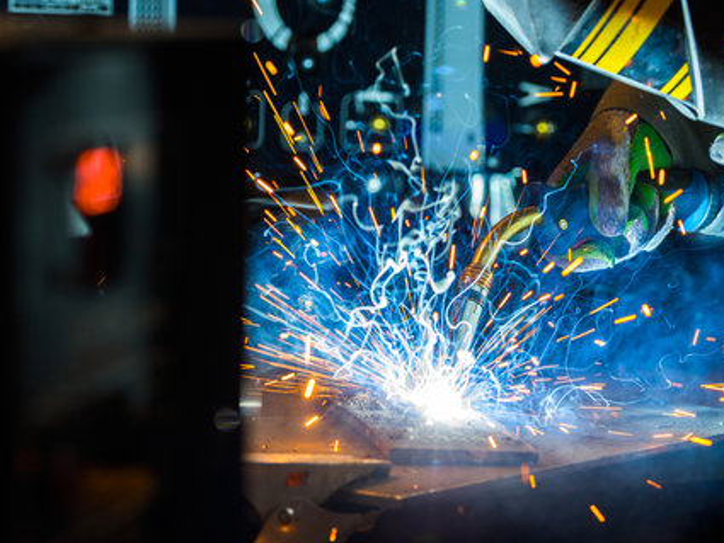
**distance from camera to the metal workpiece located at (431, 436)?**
Approx. 61.4 cm.

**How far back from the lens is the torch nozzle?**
Approx. 73.0 cm.

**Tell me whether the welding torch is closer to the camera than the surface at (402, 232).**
Yes.

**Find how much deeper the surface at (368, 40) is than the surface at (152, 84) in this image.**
Approx. 45.0 cm.

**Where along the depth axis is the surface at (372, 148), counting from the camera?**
Approx. 87.8 cm.

